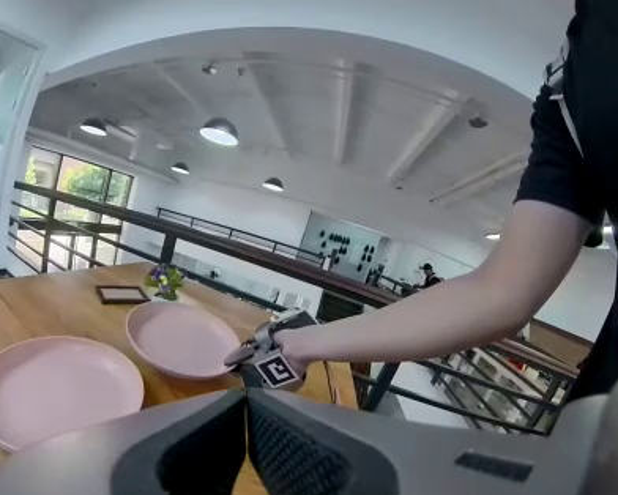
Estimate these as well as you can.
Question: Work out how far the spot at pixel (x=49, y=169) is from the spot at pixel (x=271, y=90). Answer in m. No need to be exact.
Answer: 4.69

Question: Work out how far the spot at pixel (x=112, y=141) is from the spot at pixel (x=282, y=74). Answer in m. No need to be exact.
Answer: 3.90

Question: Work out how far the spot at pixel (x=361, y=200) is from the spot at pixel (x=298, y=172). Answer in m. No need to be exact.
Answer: 1.67

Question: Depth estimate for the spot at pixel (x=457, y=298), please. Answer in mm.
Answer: 291

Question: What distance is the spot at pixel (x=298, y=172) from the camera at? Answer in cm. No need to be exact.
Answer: 593

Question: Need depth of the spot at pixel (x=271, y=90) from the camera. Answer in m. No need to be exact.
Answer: 3.67

